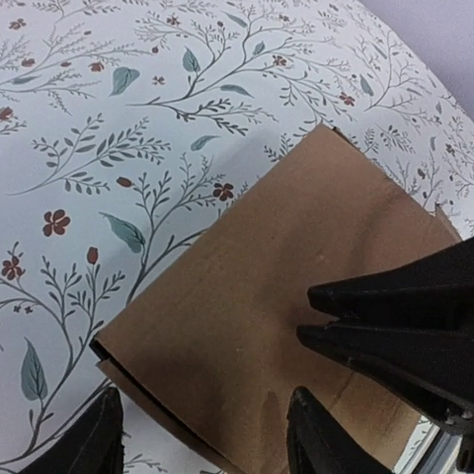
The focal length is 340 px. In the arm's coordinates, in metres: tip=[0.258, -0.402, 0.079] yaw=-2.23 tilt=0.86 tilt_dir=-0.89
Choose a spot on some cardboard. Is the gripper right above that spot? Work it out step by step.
Cardboard: at (204, 351)
Where the gripper would land: (189, 398)
Offset right in the image ≈ 0.006 m
Offset up in the image ≈ 0.018 m
Image right, in the arm's axes = (cos(yaw), sin(yaw)) = (cos(-2.23), sin(-2.23)) = (-0.612, -0.790)
Image up, in the arm's axes = (-sin(yaw), cos(yaw)) = (0.790, -0.612)
Move = offset right × image right + offset up × image up = 0.006 × (-0.612, -0.790) + 0.018 × (0.790, -0.612) = (0.011, -0.016) m
New position = tip + move = (0.258, -0.402) + (0.011, -0.016) = (0.269, -0.418) m
Length of the move = √(0.011² + (-0.016)²) = 0.019 m
Lined up (within 0.02 m)? 0.019 < 0.02, so yes
